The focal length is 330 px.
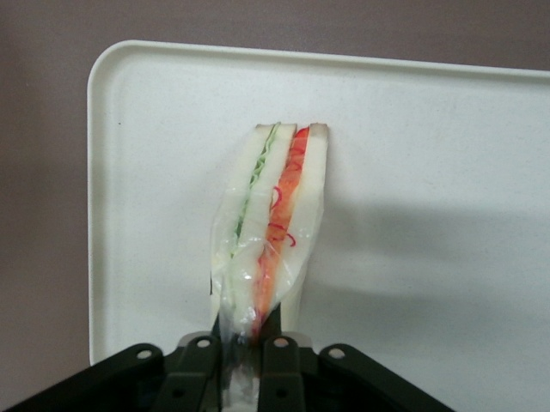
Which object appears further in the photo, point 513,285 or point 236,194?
point 513,285

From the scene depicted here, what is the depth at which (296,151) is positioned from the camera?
0.18 m

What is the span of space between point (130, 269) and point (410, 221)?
20.2 cm

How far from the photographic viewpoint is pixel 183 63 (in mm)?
216

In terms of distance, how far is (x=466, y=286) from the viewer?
21.2 cm

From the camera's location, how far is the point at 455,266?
0.692ft

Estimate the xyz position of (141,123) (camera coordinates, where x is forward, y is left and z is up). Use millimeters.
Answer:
(228, 93, 60)

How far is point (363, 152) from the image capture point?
0.681 feet

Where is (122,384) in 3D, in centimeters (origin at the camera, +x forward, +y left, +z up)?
(9.7, 4.6, -5.1)

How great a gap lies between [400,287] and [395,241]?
31 mm

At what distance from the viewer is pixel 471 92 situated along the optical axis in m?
0.19

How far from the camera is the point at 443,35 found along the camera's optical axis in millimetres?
190

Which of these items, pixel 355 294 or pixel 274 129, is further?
pixel 355 294

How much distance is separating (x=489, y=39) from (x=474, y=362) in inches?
7.90

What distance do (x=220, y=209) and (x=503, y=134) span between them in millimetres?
168

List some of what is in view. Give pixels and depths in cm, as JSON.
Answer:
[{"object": "sandwich", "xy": [271, 223], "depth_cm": 15.1}, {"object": "cream tray", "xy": [447, 172], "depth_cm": 20.2}]

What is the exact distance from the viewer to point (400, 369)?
0.752 ft

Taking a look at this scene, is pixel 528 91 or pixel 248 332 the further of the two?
pixel 528 91
